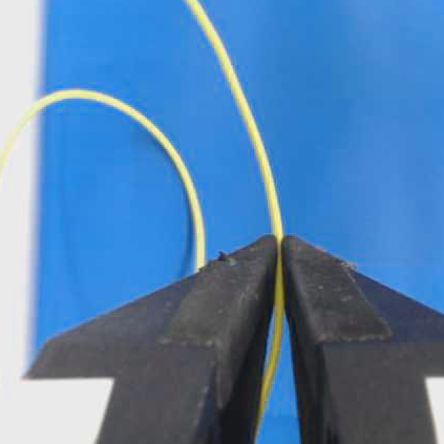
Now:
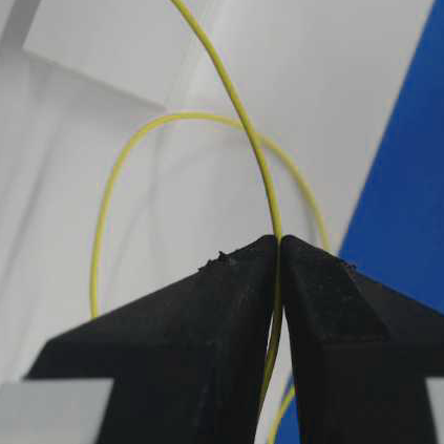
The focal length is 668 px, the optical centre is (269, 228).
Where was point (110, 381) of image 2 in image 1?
on the gripper
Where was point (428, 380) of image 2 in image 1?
on the gripper
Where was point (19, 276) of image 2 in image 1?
out of view
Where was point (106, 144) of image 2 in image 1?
out of view
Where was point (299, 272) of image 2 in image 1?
on the gripper
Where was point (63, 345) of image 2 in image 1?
on the gripper
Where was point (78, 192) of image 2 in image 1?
out of view
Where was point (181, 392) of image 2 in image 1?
on the gripper
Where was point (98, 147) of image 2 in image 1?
out of view
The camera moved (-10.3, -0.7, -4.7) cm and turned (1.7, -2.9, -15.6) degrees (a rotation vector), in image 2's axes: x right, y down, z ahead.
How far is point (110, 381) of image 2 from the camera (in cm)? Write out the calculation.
Match in image 1: it moves with the camera, so can't triangulate
Depth ≈ 7.1 cm
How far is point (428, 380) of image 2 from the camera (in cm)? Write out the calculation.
Match in image 1: it moves with the camera, so can't triangulate
Depth ≈ 7.1 cm
